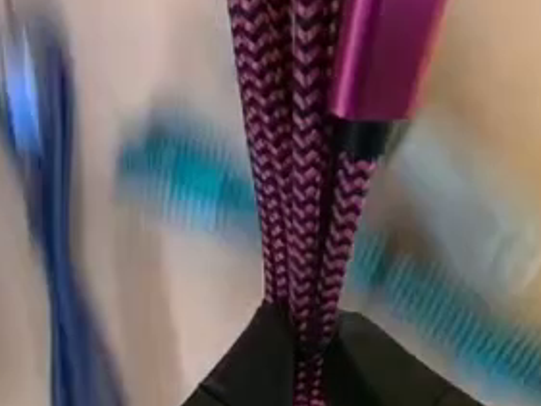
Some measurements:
sensor-to-surface at (89, 260) distance: 214 millimeters
sensor-to-surface at (287, 303) distance: 96 millimeters
sensor-to-surface at (540, 56) distance: 190 millimeters
sensor-to-surface at (60, 101) distance: 212 millimeters
